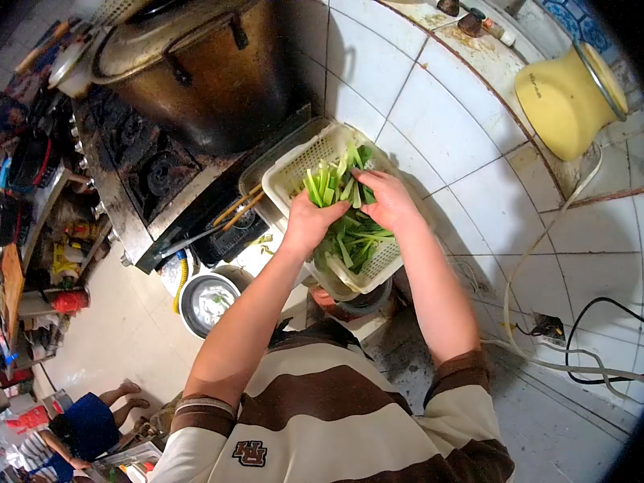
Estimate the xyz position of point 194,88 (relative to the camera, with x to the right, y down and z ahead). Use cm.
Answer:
(-14.6, -18.5, 22.4)

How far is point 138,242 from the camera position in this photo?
0.435m

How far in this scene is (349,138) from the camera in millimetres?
497

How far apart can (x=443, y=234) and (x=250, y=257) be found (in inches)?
17.36

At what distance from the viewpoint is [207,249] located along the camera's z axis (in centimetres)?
54.9

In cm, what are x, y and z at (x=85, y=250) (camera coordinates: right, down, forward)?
(-157.4, 3.4, 108.2)

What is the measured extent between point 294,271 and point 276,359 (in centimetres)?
15.4

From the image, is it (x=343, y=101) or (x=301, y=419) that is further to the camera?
(x=343, y=101)

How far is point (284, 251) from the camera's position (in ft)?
1.141

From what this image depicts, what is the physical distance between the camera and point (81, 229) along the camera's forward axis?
1.052m

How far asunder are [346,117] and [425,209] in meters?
0.258

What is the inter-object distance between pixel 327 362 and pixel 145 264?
459 mm

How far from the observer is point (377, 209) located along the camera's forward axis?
393 millimetres

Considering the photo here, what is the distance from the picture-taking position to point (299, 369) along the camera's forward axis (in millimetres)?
340

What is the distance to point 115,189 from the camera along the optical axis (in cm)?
44.1

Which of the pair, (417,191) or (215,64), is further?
(417,191)

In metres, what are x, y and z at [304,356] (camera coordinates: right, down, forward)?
(-0.026, 0.186, 0.371)

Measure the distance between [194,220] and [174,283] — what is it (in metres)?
0.191

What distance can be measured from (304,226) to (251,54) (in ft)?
0.819

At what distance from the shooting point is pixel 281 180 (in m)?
0.499
